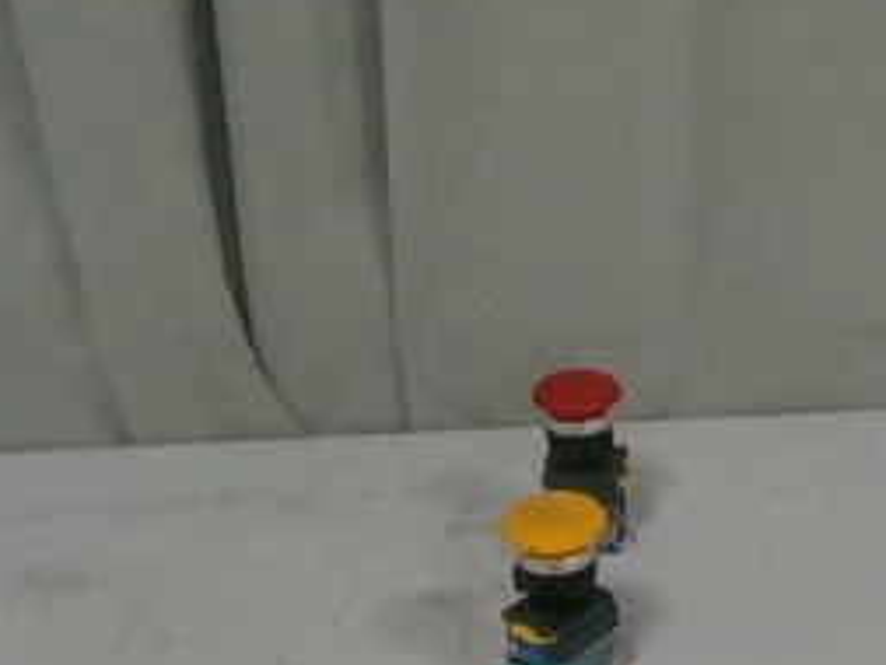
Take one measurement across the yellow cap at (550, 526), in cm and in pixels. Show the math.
Actual size ≈ 3.7 cm
Edges: (502, 526), (607, 526)
Apparent size = 607 - 502 = 105 px
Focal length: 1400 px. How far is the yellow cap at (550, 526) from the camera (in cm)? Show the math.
Depth = focal length · actual size / apparent size = 1400 · 3.7 / 105 = 49.3 cm
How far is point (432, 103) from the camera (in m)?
0.602
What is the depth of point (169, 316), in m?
0.657
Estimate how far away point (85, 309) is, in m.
0.658
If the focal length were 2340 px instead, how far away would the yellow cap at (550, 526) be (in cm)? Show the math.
Depth = focal length · actual size / apparent size = 2340 · 3.7 / 105 = 82.5 cm
